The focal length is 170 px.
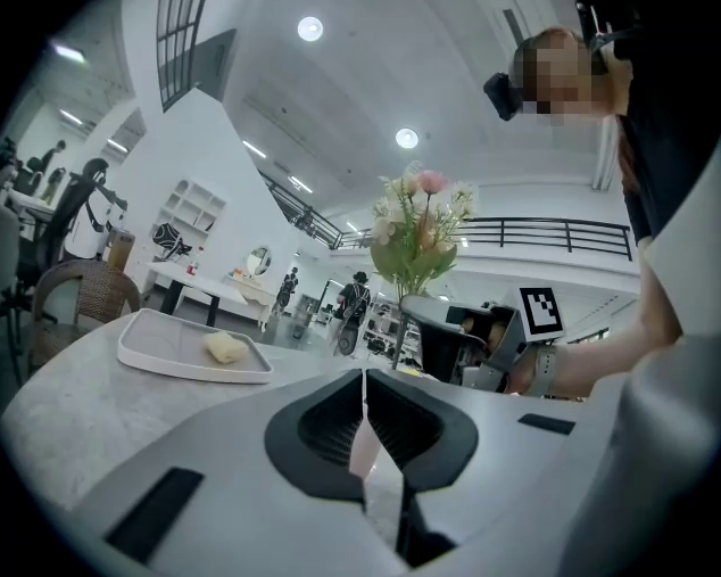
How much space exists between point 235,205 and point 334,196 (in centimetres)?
525.2

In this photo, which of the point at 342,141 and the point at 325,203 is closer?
the point at 342,141

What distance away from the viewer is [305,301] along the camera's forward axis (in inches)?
230.45

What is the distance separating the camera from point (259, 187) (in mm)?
2637

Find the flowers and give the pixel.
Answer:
(420, 230)

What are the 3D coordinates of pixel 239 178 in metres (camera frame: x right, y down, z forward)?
(-2.108, -1.916, 2.307)

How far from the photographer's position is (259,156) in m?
5.035

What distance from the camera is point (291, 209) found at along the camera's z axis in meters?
4.775

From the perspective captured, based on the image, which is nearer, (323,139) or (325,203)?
(323,139)

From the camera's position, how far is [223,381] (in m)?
0.251

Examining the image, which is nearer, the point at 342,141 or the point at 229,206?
the point at 229,206

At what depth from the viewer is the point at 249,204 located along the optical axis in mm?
2594

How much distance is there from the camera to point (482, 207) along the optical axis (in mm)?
3321

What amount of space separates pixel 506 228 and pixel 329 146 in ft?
17.605

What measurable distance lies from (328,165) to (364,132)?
6.611 ft

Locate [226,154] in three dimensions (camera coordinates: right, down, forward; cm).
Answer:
(-227.9, -228.2, 201.5)

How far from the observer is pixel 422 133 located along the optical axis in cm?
320.9

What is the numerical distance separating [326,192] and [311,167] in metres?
1.346
